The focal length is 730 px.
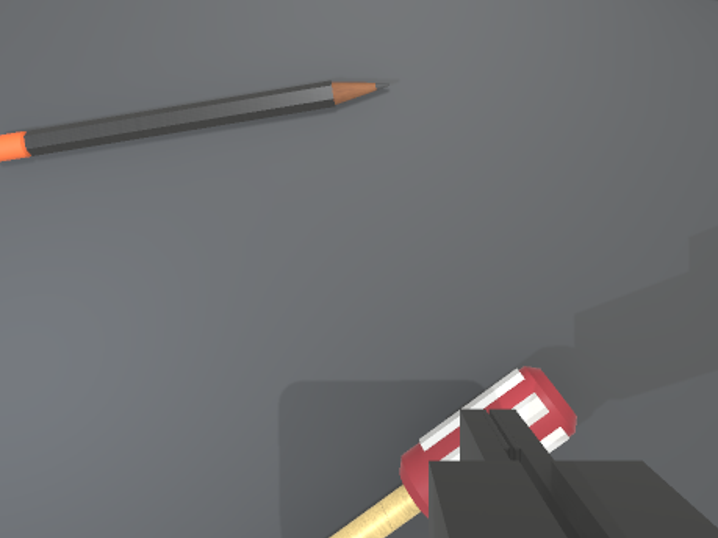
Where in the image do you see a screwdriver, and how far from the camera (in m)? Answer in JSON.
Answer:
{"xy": [413, 494], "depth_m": 0.197}

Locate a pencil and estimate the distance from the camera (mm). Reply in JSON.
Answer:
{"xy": [175, 119], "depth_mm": 201}

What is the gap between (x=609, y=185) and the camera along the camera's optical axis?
0.205m

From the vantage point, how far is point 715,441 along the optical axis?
0.696 feet

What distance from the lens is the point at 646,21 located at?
0.200m

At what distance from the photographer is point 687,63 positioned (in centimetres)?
20.1

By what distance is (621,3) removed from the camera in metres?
0.200

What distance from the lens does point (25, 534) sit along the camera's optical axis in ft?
0.734

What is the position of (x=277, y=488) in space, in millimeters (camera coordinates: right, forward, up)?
(-24, 219, -65)

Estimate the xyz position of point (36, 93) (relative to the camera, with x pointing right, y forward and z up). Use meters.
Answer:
(-0.094, 0.209, 0.051)

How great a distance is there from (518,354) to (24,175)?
0.153 metres

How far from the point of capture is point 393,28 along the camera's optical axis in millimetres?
203

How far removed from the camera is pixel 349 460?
21.7cm
